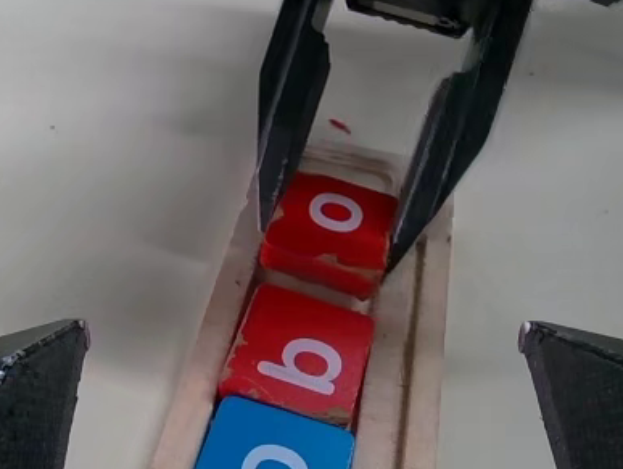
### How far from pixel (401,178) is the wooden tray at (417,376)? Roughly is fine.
The distance is about 7 centimeters.

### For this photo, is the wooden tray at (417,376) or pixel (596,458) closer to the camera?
Pixel (596,458), it seems.

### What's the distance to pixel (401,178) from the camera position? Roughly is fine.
I'd estimate 20 centimeters.

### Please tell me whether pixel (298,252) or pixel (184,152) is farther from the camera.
My answer is pixel (184,152).

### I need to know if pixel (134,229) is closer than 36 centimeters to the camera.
Yep

